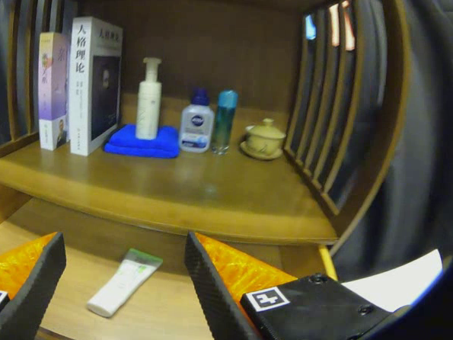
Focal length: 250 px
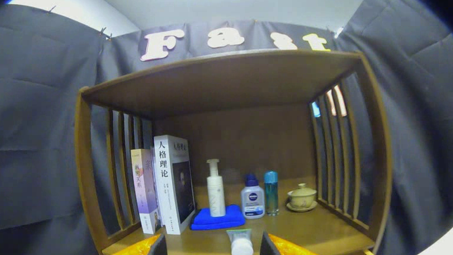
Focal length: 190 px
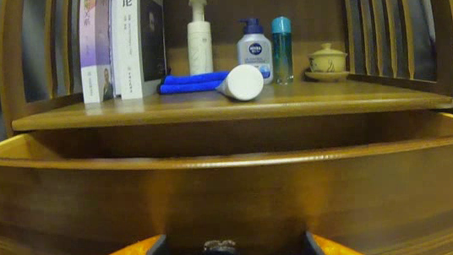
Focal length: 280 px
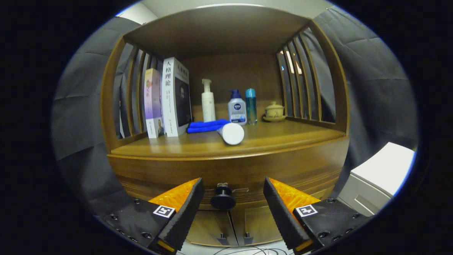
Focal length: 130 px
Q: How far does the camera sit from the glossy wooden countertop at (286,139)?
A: 21.5 cm
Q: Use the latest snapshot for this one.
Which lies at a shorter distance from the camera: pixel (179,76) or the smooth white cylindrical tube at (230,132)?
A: the smooth white cylindrical tube at (230,132)
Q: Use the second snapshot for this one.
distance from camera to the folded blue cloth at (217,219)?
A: 42.1 cm
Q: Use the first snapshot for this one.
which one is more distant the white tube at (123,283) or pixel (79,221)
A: pixel (79,221)
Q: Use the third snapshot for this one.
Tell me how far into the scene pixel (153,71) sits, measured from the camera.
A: 45.6 cm
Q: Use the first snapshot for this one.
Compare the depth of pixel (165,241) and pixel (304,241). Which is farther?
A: pixel (165,241)
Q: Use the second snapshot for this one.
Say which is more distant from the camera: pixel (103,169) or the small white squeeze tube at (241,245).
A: pixel (103,169)
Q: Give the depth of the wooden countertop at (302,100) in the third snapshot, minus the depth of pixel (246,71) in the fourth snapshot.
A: -23.2 cm
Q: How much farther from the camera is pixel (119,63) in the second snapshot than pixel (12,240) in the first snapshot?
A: 101.9 cm
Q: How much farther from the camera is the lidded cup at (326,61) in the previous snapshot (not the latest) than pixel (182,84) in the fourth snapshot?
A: 9.1 cm
